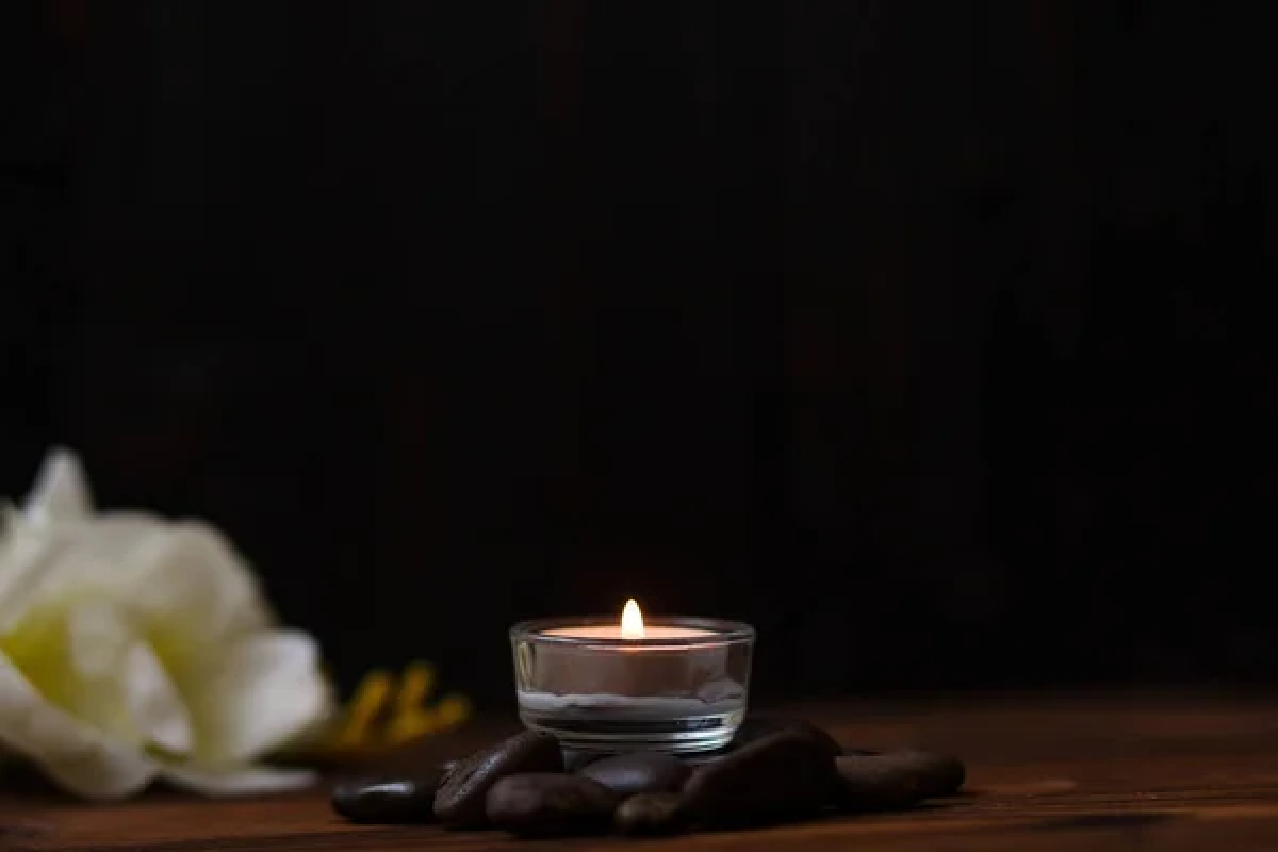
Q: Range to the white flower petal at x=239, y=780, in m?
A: About 0.73 m.
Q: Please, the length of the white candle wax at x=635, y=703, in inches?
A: That's around 2 in.
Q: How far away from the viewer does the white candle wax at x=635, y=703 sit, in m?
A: Maybe 0.63 m.
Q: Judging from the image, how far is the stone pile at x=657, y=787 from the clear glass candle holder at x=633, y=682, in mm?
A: Somewhere around 31 mm.
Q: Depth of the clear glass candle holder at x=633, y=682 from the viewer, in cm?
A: I'd say 62 cm.
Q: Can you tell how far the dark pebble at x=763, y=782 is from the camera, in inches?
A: Somewhere near 24 in.
